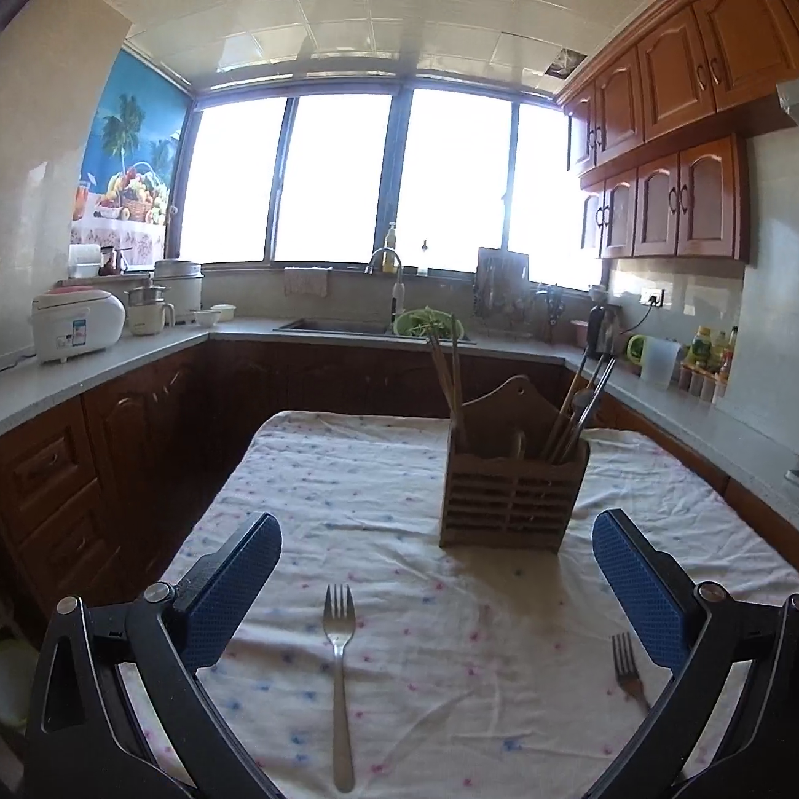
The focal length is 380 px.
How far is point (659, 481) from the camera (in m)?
0.576
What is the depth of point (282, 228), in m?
1.875
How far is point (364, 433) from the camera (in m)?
0.661
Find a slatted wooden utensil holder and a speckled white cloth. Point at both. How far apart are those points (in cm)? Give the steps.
Slatted wooden utensil holder: at (507, 500), depth ≈ 38.0 cm
Speckled white cloth: at (480, 678), depth ≈ 23.8 cm
Difference across the image ≈ 12.0 cm
Depth difference = 38.0 − 23.8 = 14.2 cm
Straight-line distance = √(difference across the image² + depth difference²) = √(12.0² + 14.2²) = 18.6 cm
